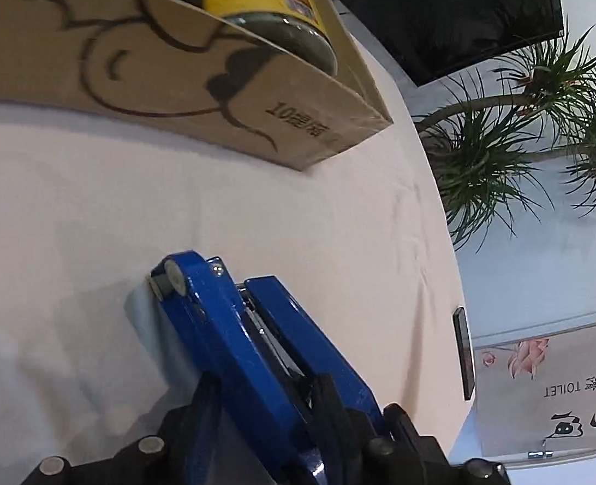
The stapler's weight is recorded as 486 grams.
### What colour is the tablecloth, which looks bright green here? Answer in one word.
White

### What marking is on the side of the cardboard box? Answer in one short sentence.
The box has a dark cartoon-like line drawing and some printed characters on its side.

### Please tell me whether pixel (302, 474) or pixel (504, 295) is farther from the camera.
Pixel (504, 295)

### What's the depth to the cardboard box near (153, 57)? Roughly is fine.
4 inches

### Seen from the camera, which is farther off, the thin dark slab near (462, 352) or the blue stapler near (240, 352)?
The thin dark slab

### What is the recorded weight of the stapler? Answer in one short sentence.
The stapler's recorded weight is 486 grams.

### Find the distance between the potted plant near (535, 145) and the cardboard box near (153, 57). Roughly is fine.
62 inches

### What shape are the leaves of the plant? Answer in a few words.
Long, thin and pointed

